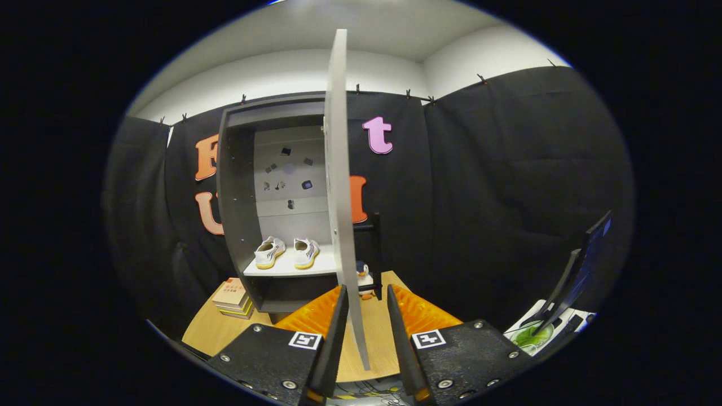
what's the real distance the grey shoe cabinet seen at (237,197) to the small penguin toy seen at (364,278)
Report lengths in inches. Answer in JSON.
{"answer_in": 25.9}
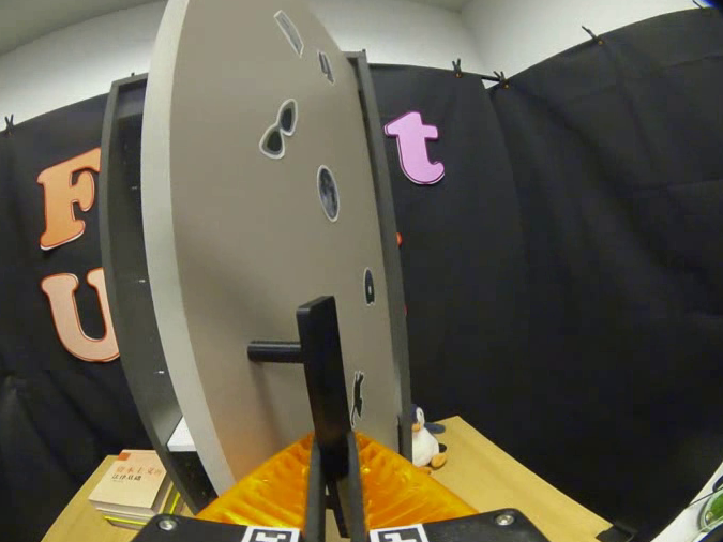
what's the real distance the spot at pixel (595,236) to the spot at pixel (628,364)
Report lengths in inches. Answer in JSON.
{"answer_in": 17.0}
